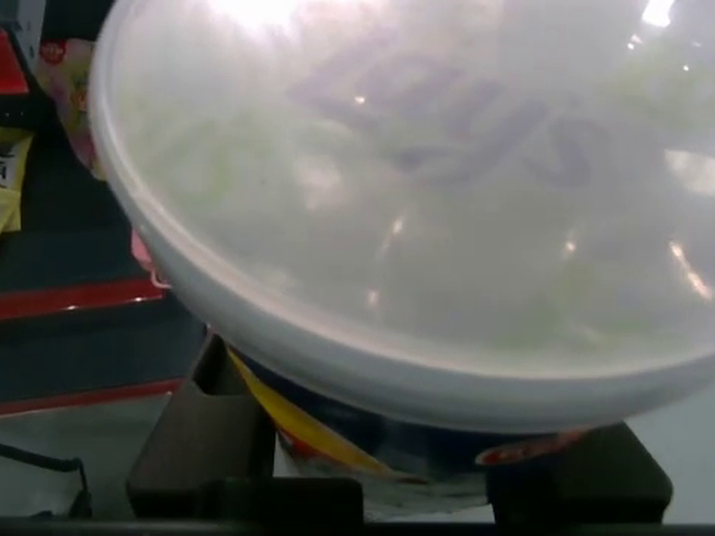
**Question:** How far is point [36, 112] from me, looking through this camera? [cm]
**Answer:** 73.9 centimetres

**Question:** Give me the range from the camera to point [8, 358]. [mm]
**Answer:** 983 millimetres

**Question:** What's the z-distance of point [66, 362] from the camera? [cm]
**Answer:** 99.6 centimetres

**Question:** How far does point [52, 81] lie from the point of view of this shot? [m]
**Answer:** 0.637 metres

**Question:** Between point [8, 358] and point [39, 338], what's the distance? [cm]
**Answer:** 7.0 centimetres

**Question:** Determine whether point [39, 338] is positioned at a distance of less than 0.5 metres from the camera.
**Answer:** no

